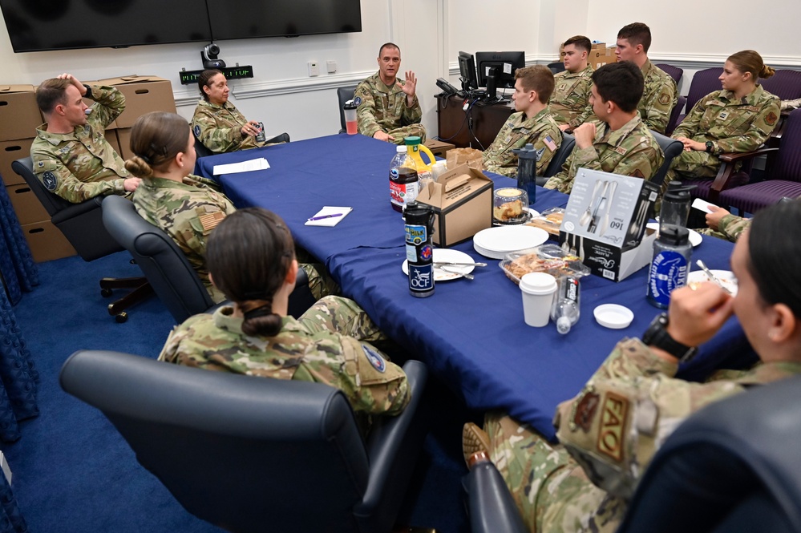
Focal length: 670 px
Estimate, in the real 3D scene, the distance from the plastic water bottle at pixel [566, 304] to the white paper on table at pixel [241, 167]. Answer in metres. Roughly is fine.
The segment joining the plastic water bottle at pixel [566, 304] and the white paper on table at pixel [241, 167] has a length of 2.0m.
How far does the camera sit from the surface at [178, 176], in metres? Roughly is fine.
The surface at [178, 176] appears at a camera distance of 2.1m.
If I drew a straight line from the surface at [797, 137] to the dark insulated water bottle at pixel [419, 248], how long would it be, in metres? Roughly is fine.
Between the surface at [797, 137] and the dark insulated water bottle at pixel [419, 248], the distance is 2.4m.
The white paper on table at pixel [241, 167] is further than the white paper plate at pixel [508, 239] by how much, in metres? Roughly is fine.
The depth of the white paper on table at pixel [241, 167] exceeds that of the white paper plate at pixel [508, 239] by 1.2m.
the depth at the plastic water bottle at pixel [566, 304], in metres? Roughly is fine.
The image puts the plastic water bottle at pixel [566, 304] at a depth of 1.5m.
Next: the surface at [797, 137] or the dark insulated water bottle at pixel [419, 248], which is closer to the camera?
In this photo, of the surface at [797, 137] and the dark insulated water bottle at pixel [419, 248], the one closer to the camera is the dark insulated water bottle at pixel [419, 248].
Is the surface at [455, 353] more in the foreground than the surface at [223, 137]?
yes
